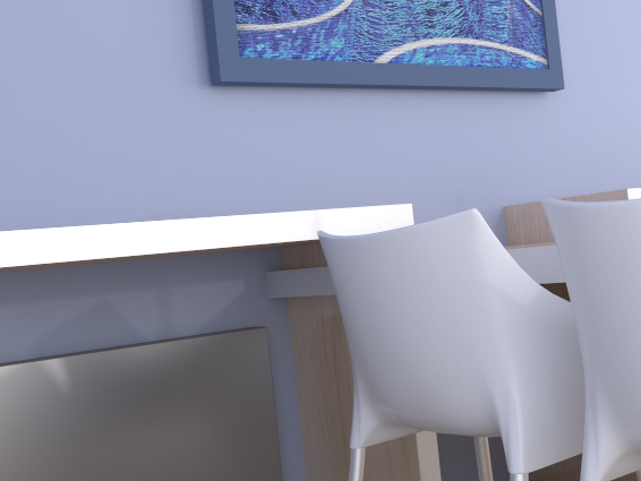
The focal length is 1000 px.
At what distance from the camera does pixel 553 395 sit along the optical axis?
5.40 feet

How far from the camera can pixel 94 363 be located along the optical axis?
7.22 ft

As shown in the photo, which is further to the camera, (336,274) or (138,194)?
(138,194)

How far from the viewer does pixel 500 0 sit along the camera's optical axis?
304 centimetres

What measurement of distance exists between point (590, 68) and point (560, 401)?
6.48 feet

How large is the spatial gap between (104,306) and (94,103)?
18.5 inches

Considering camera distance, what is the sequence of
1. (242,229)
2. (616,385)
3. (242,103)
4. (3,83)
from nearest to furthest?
(616,385) → (242,229) → (3,83) → (242,103)

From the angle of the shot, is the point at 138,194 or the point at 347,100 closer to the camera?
the point at 138,194

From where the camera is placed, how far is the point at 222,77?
2452 millimetres

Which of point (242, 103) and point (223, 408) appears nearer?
point (223, 408)

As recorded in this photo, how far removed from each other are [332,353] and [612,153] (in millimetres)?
1462

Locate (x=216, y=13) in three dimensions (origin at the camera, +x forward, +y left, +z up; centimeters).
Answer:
(246, 25, 56)

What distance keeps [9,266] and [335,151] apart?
3.89 feet

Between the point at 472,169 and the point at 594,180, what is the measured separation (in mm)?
551

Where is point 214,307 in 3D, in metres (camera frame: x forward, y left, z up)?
(2.47, 0.26, -0.16)

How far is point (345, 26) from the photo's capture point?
2689 mm

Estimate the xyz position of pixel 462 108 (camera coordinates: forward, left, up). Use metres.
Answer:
(3.01, -0.43, 0.40)

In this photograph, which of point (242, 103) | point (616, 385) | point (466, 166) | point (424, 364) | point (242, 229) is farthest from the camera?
point (466, 166)

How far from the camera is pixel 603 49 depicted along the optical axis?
11.2 feet

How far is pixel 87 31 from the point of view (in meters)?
2.33

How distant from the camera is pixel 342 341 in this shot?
2.41 meters

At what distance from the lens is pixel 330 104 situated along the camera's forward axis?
2.72 meters

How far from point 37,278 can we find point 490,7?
1.59 meters
